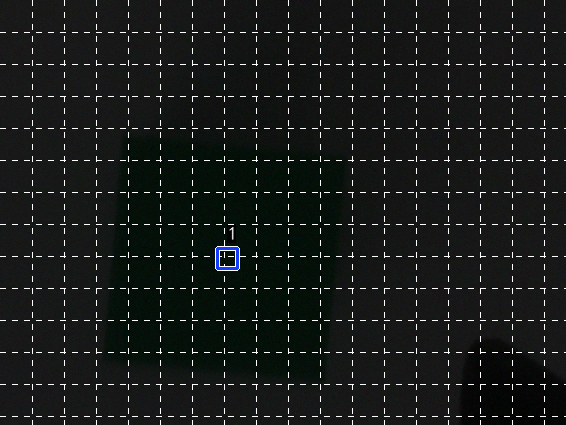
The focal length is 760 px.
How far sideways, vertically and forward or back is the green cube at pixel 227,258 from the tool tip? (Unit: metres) It's 0.002 metres right, 0.000 metres up and 0.055 metres forward.
